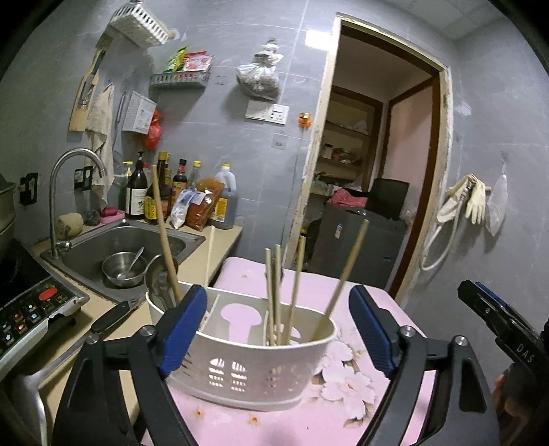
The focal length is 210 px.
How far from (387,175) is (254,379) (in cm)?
201.1

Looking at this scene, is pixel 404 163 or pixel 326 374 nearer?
pixel 326 374

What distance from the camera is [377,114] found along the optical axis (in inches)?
71.94

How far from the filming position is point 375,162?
6.345ft

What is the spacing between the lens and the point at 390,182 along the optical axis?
1449 millimetres

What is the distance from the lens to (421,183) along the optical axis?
1.186 m

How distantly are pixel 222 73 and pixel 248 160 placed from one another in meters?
0.444

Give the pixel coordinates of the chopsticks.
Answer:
[295,285]

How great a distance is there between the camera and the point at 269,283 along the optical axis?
213mm

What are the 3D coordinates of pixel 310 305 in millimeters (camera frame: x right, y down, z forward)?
(74, 159, 429)

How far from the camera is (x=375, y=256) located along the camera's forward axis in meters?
1.341

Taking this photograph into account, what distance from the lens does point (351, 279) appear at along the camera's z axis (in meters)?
1.377

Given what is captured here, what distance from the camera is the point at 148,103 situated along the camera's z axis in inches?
24.03

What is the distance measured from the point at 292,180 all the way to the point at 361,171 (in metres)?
1.551

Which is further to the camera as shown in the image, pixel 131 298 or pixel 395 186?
pixel 395 186

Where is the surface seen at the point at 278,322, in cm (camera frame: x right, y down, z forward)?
(0.3, 9.5, 20.7)

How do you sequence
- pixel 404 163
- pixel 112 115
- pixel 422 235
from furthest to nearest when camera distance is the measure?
pixel 404 163 > pixel 422 235 > pixel 112 115

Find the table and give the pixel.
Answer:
(309, 419)

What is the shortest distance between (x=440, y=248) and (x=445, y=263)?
0.089m
